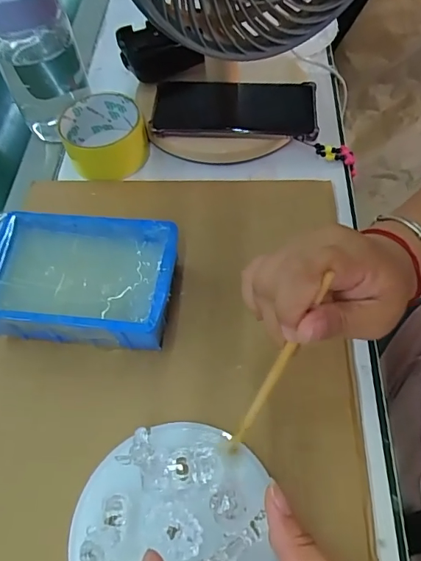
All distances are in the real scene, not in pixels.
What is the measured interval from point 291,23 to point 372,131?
67.1 cm

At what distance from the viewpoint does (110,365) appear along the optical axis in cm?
36.9

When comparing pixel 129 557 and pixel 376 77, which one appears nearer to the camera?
pixel 129 557

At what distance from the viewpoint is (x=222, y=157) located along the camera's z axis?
0.458 m

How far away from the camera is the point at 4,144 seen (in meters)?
1.045

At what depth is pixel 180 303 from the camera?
1.261 ft

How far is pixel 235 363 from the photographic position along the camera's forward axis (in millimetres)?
355

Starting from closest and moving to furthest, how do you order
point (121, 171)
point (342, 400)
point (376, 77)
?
point (342, 400) < point (121, 171) < point (376, 77)

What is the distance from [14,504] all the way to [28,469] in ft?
0.077

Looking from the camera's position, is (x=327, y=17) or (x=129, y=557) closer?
(x=129, y=557)

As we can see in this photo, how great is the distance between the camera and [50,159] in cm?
49.3

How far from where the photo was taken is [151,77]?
0.497 m

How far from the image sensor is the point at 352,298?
24.7 centimetres

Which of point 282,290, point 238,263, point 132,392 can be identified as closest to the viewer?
point 282,290

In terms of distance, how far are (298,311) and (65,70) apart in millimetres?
356

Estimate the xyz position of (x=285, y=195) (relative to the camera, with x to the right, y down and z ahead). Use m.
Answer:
(0.073, -0.083, 0.447)

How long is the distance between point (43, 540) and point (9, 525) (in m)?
0.029

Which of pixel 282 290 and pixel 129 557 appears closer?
pixel 282 290

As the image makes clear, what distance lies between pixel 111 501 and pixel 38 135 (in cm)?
38.0

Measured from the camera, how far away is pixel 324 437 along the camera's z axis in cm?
32.2

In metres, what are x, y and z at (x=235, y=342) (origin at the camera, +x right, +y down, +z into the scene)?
(0.019, 0.049, 0.361)

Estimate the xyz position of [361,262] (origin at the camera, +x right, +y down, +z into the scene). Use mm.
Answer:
(78, -9, 235)

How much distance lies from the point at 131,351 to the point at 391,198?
0.819 metres
